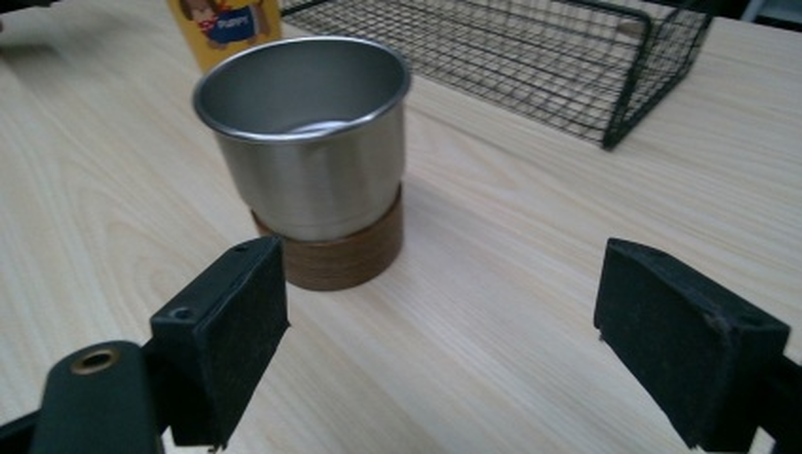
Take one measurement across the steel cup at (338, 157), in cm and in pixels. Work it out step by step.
True size ≈ 8.8 cm
Opposite edges: (275, 42), (373, 221)
Size in pixels = sqrt((373 - 275)^2 + (221 - 42)^2) = 204 px
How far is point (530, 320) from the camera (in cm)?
17.1
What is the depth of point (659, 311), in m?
0.075
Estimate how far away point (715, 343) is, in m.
0.063
